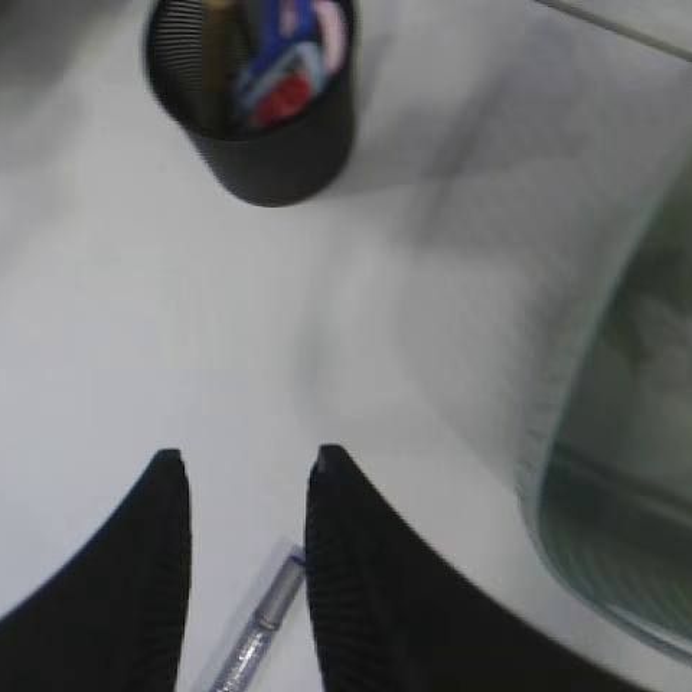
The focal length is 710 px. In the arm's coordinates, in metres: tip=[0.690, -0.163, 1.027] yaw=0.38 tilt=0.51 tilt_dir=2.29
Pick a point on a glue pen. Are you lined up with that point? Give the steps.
Glue pen: pixel (265, 632)
Spot straight below the gripper: (321, 392)
Offset right in the picture: about -0.027 m
Offset up in the picture: about -0.111 m
Picture right, in the arm's axes = (cos(yaw), sin(yaw)) = (cos(0.38), sin(0.38)) = (0.929, 0.371)
Picture up, in the arm's axes = (-sin(yaw), cos(yaw)) = (-0.371, 0.929)
Move = offset right * picture right + offset up * picture up = -0.027 * (0.929, 0.371) + (-0.111) * (-0.371, 0.929) = (0.016, -0.113) m
Target = tip + move = (0.690, -0.163) + (0.016, -0.113) = (0.706, -0.276) m
Distance to move = sqrt(0.016^2 + (-0.113)^2) = 0.114 m
Lined up (within 0.02 m)? 0.114 >= 0.02, so no
